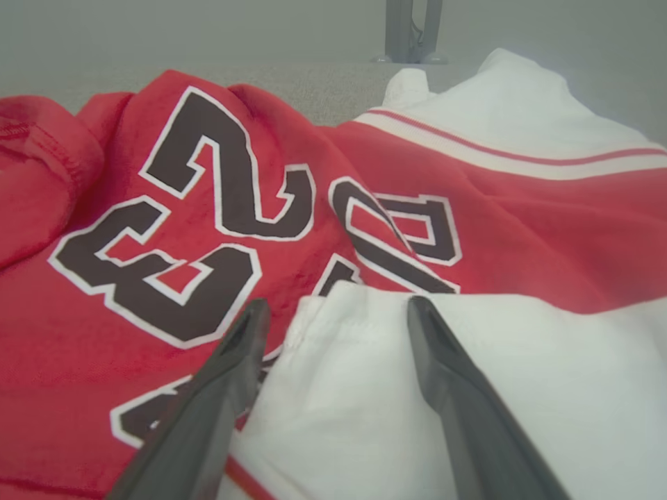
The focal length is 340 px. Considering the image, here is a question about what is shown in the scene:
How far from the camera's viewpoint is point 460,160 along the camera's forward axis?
138mm

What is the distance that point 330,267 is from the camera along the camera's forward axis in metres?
0.115

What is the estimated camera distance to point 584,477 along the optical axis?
0.077m

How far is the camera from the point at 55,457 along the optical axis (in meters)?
0.078

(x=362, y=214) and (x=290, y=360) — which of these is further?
(x=362, y=214)

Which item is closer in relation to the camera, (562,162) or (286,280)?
(286,280)

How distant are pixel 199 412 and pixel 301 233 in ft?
0.229

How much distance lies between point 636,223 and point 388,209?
8.0 cm

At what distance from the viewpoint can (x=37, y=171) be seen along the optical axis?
0.441 ft

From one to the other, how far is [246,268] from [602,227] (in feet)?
0.388

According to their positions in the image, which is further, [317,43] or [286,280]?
[317,43]

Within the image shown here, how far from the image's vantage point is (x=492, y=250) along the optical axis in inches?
4.55

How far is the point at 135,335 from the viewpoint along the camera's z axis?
0.100m

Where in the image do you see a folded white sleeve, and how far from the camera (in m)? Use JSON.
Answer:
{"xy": [584, 382], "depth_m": 0.090}

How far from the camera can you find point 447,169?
0.125 m

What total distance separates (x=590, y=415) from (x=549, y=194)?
0.074 metres

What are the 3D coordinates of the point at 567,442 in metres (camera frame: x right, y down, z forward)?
(0.060, 0.049, 0.082)

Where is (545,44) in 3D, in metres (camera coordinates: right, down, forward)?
(0.277, -0.270, 0.461)

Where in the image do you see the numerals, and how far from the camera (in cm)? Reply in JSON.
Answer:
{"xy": [235, 185], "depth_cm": 13.5}
